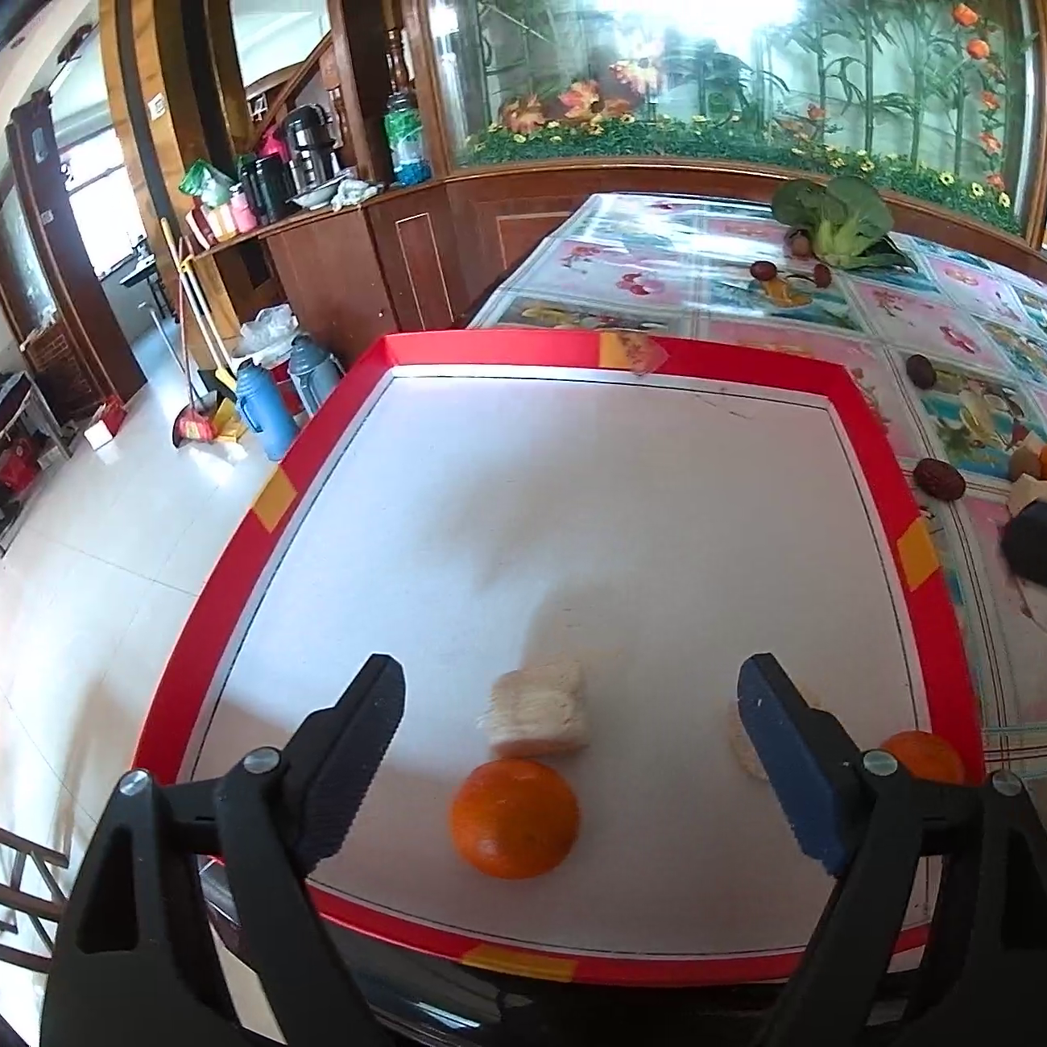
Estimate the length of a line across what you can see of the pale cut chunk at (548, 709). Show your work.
Physical size ≈ 2.6 cm
Edge pixels: (485, 715), (586, 706)
Size in the image = √((586 - 485)² + (715 - 706)²) = 101 px
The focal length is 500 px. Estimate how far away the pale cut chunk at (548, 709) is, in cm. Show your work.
Distance from the camera = focal length · physical size / size in the image = 500 · 2.6 / 101 = 12.9 cm
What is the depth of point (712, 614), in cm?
16.6
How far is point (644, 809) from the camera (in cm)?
12.4
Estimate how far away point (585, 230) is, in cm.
45.9
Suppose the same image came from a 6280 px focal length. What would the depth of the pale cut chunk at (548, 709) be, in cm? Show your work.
Distance from the camera = focal length · physical size / size in the image = 6280 · 2.6 / 101 = 161.7 cm
